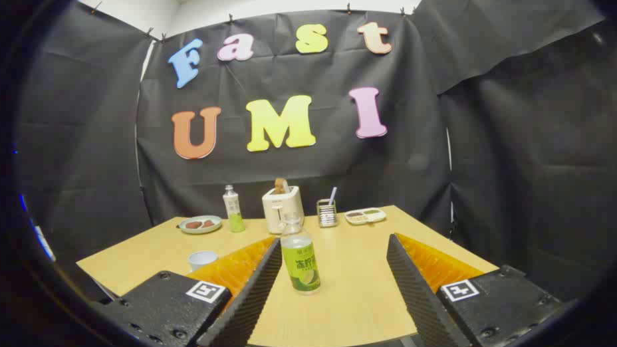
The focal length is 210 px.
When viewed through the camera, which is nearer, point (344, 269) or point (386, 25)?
point (344, 269)

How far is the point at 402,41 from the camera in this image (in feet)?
3.015

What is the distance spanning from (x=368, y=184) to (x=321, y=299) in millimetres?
755

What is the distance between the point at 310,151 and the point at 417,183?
0.572 m

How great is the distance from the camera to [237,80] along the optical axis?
1022 millimetres

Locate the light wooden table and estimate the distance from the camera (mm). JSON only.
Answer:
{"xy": [357, 308], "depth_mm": 302}

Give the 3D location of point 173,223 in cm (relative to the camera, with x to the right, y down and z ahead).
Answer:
(-67.4, 29.7, 88.0)

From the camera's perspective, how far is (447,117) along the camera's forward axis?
896mm

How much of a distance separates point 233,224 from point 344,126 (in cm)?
71.6

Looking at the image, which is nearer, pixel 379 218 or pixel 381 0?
pixel 379 218

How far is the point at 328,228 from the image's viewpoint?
2.566 feet

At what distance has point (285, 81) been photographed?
101.4cm

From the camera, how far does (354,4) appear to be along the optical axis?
3.143ft

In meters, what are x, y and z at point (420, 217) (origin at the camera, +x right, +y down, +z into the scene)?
(0.572, 0.276, 0.990)

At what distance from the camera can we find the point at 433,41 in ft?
2.595

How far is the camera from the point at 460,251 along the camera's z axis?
0.381m

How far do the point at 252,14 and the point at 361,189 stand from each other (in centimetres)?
145.5

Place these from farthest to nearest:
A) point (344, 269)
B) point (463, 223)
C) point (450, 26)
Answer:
point (463, 223) → point (450, 26) → point (344, 269)
